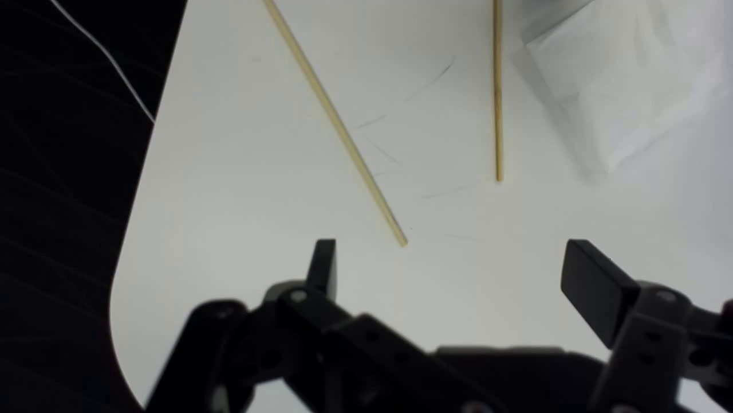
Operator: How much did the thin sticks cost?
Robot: The photo can't tell me that.
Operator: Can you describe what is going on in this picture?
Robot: A dark gripper with two open jaws is held over a white surface with a rounded corner. Two thin, light-brown sticks lie on the surface, and something white and crinkled sits at the upper right. The area to the left of the surface is very dark, with a thin pale cord running across it.
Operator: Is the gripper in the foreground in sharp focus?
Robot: No, the gripper looks somewhat blurry.
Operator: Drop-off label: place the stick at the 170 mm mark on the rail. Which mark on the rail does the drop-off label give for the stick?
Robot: The label gives the 170 mm mark.
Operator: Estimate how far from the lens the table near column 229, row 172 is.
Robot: About 336 millimetres.
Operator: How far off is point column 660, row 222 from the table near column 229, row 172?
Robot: About 342 millimetres.
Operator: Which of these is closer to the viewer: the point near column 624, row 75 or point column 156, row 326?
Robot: The point near column 624, row 75.
